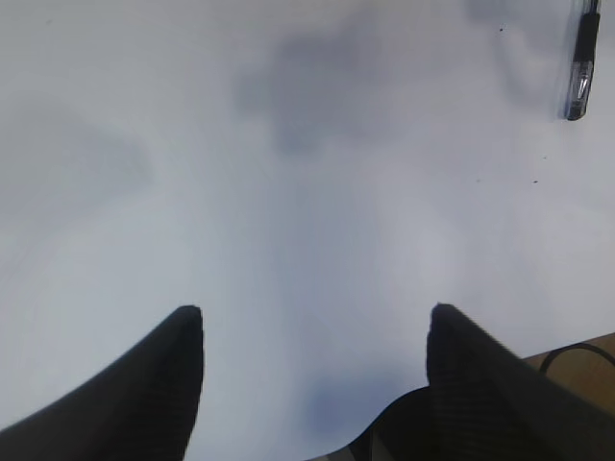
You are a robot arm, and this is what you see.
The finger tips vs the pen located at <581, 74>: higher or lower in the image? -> lower
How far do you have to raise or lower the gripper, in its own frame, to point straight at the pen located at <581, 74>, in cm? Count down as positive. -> -4.7
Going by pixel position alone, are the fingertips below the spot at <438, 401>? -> no
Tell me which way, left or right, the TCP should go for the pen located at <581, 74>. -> right
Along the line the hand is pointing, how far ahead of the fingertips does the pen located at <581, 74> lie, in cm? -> 22.0
